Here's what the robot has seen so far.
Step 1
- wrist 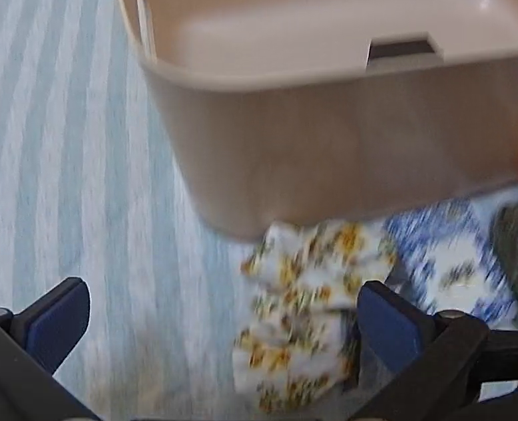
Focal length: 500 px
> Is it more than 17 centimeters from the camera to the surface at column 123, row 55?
yes
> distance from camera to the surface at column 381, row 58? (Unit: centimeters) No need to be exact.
~27 centimeters
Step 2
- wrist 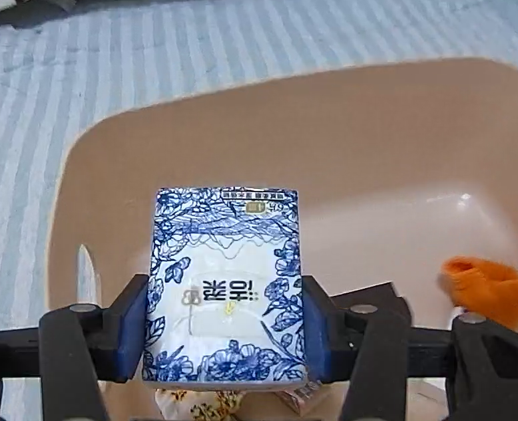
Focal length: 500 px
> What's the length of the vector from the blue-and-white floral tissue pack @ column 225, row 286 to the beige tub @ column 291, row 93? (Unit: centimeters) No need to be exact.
~18 centimeters
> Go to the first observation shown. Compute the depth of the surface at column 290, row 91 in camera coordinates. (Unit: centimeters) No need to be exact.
~15 centimeters
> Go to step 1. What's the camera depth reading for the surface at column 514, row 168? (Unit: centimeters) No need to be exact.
~23 centimeters
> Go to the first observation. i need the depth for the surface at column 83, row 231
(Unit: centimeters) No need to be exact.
~24 centimeters
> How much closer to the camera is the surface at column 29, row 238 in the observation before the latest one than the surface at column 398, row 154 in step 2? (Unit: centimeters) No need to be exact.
10 centimeters
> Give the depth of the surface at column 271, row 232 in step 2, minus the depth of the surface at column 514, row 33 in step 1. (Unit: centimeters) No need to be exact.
-19 centimeters
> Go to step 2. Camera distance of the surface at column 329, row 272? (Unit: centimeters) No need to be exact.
~32 centimeters
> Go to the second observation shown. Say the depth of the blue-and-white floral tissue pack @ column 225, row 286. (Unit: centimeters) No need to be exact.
~13 centimeters
